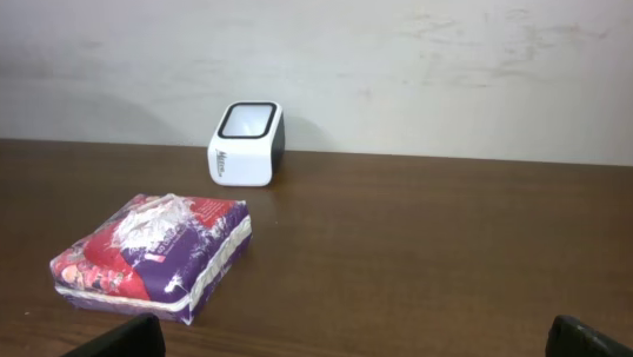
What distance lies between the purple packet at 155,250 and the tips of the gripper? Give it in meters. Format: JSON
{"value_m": 0.265}

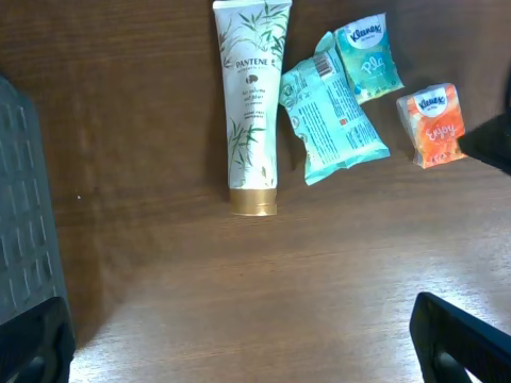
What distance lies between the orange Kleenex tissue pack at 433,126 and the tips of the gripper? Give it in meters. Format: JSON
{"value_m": 0.323}

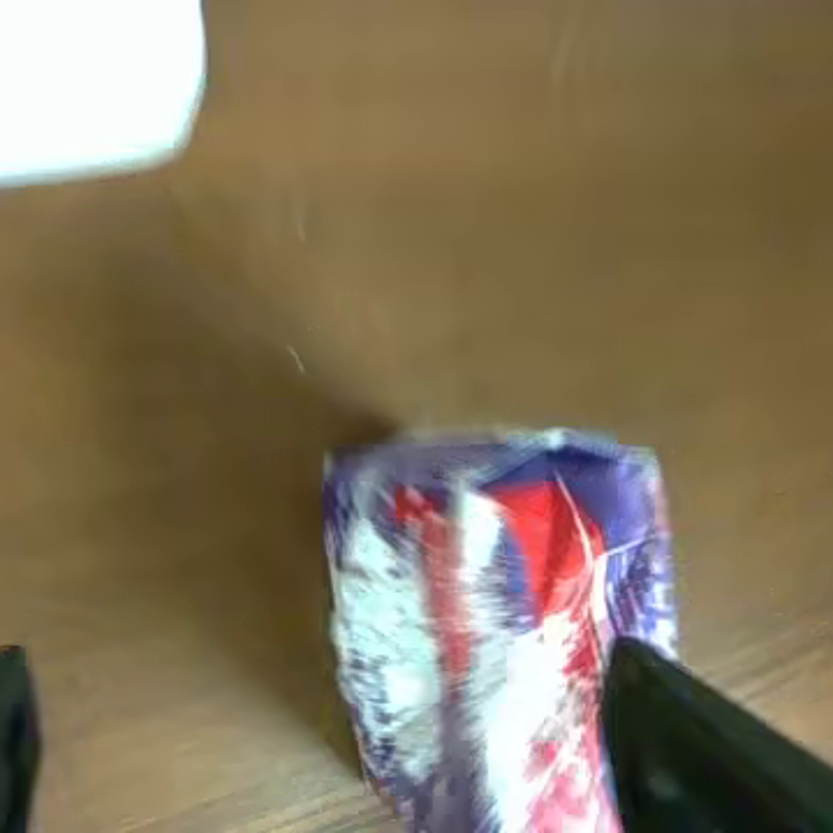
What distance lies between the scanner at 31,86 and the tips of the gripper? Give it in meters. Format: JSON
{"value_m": 0.192}

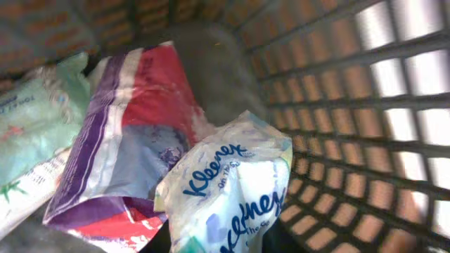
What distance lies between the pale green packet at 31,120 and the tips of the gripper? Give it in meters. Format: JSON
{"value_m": 0.174}

